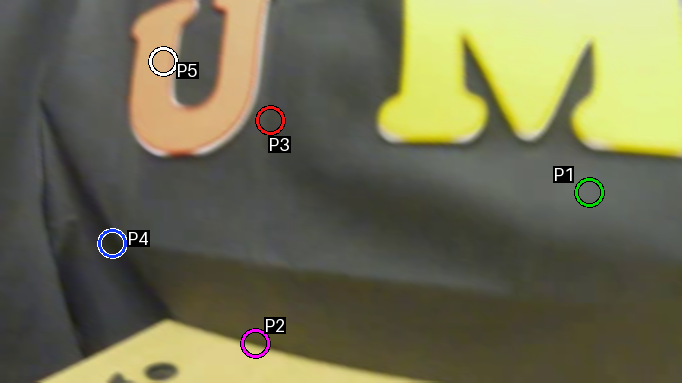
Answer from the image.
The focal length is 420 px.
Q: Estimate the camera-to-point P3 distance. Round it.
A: 57 centimeters
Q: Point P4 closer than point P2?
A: no
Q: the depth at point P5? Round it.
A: 69 centimeters
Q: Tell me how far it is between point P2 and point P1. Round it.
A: 56 centimeters
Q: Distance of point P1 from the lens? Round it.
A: 41 centimeters
